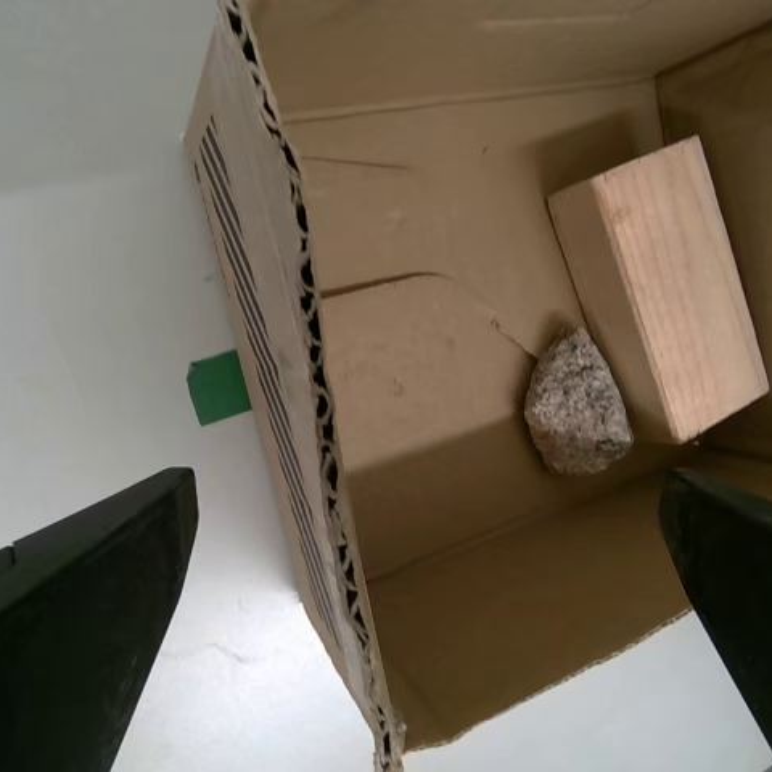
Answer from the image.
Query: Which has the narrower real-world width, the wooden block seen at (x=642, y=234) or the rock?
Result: the rock
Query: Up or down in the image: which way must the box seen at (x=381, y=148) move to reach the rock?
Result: down
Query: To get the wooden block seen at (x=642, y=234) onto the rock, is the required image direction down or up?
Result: down
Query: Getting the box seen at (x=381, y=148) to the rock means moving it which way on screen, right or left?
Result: right
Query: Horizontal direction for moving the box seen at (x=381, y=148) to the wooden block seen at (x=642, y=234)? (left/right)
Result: right
